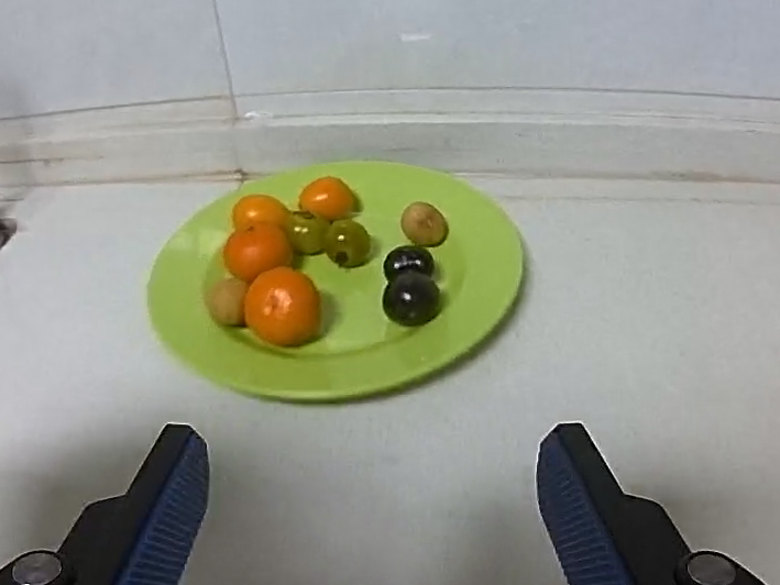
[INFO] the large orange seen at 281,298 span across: 40 mm
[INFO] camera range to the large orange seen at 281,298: 340 mm
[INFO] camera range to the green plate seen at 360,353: 339 mm
